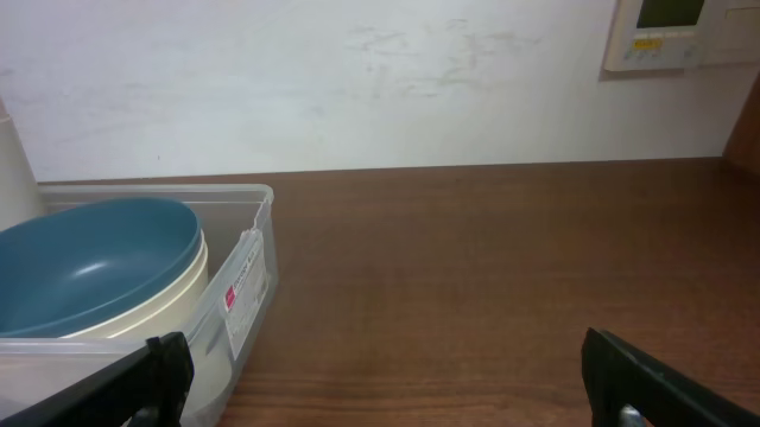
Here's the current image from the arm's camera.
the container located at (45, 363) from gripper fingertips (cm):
20.2
